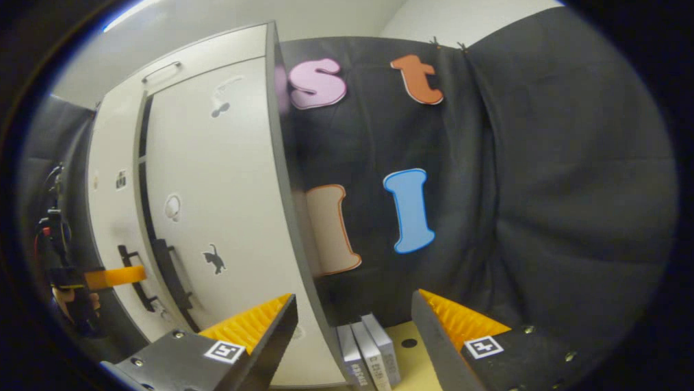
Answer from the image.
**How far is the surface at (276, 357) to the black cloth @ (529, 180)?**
844mm.

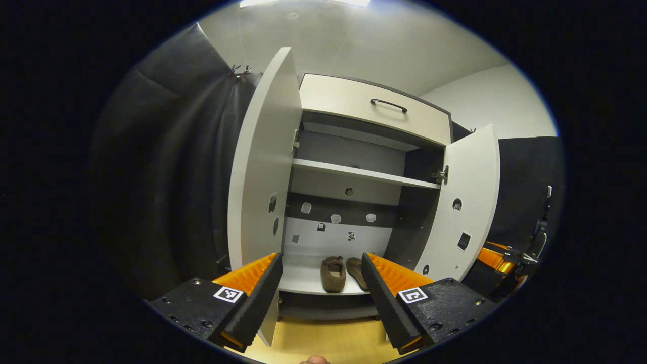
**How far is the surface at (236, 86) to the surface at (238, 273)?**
796mm.

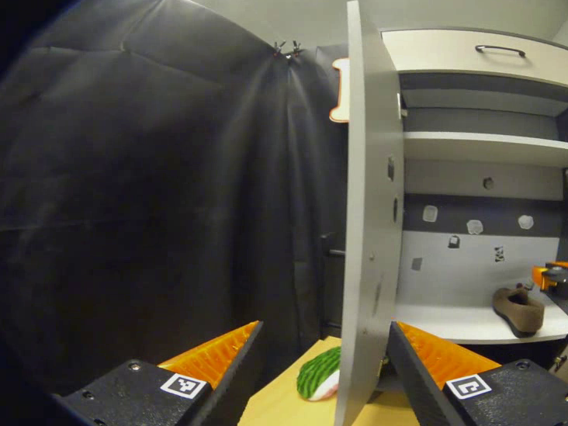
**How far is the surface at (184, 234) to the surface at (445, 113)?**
697mm.

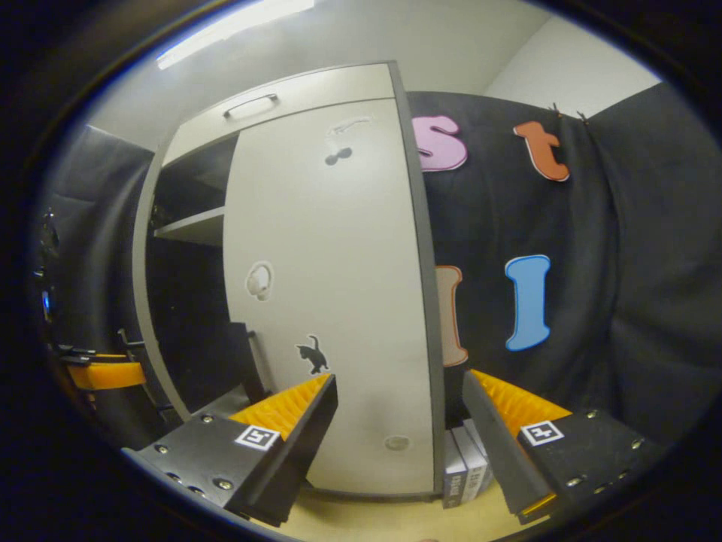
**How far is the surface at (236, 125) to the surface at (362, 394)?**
515mm.

